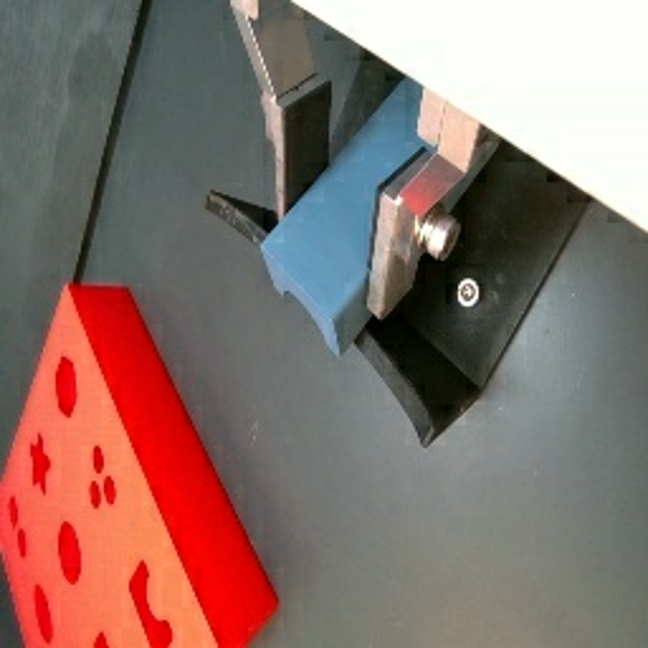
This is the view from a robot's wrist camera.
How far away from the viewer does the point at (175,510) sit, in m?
0.245 metres from the camera.
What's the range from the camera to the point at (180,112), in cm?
Maybe 29.7 centimetres.
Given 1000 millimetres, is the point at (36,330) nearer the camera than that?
yes
